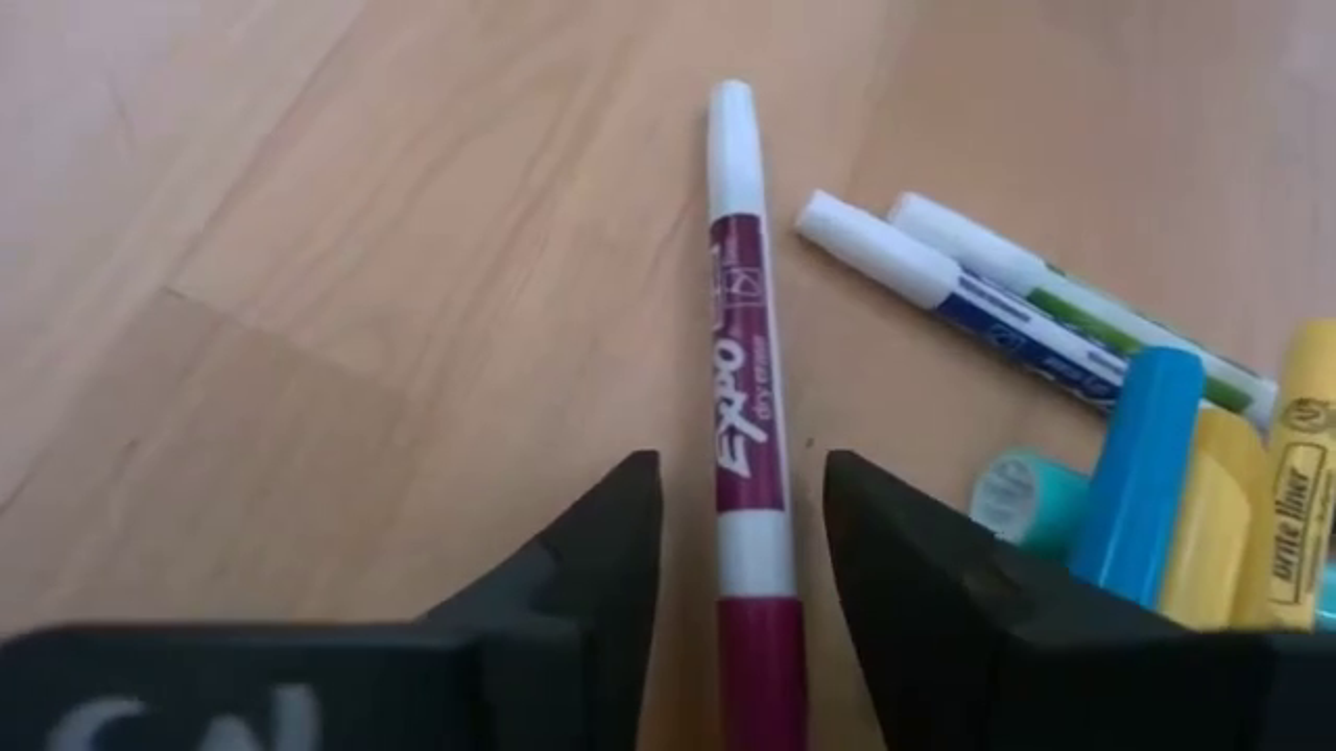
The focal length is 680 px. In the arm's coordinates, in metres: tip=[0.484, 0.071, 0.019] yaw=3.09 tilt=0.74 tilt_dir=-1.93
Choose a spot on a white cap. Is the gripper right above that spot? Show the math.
White cap: pixel (735, 157)
Going straight down, the gripper lands at: (730, 492)
Error right in the picture ≈ -0.001 m
Error up in the picture ≈ 0.057 m
Picture right, in the arm's axes = (cos(yaw), sin(yaw)) = (cos(3.09), sin(3.09)) = (-0.999, 0.052)
Picture up, in the arm's axes = (-sin(yaw), cos(yaw)) = (-0.052, -0.999)
Move = error right × picture right + error up × picture up = -0.001 × (-0.999, 0.052) + 0.057 × (-0.052, -0.999) = (-0.002, -0.057) m
New position = tip + move = (0.484, 0.071) + (-0.002, -0.057) = (0.482, 0.014) m
Length of the move = √((-0.002)² + (-0.057)²) = 0.057 m
Lined up (within 0.02 m)? 0.057 ≥ 0.02, so no
